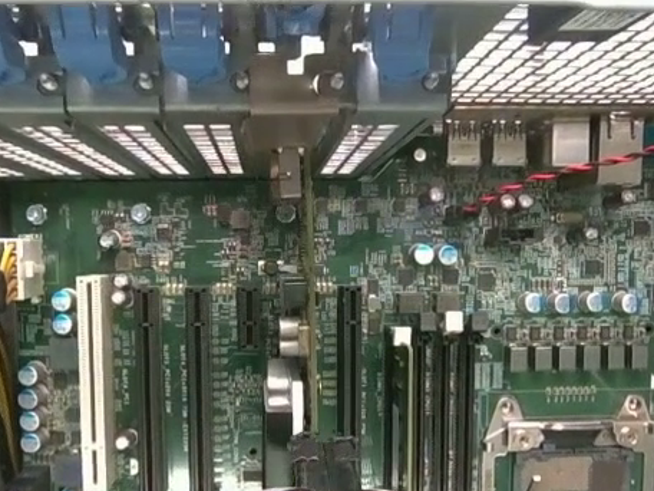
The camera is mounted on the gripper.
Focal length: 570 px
> ok so point [588, 470] and point [344, 13], which one is further away from the camera in this shot
Point [588, 470], by depth.
> Is distance camera to point [346, 373] smaller than 20 inches?
Yep
> Point [192, 319] and point [135, 32]: distance in inches? A rough figure will do.
Best guess: 5 inches.
> Point [135, 32] nearer to the lens than point [469, 224]?
Yep
> I'd like the distance from the camera to point [9, 86]. Report lengths in inches. A rough figure will do.
About 5 inches from the camera.
> Next, the distance between point [469, 224] and point [9, 86]. Report lengths in inches. A rough figure will do.
7 inches
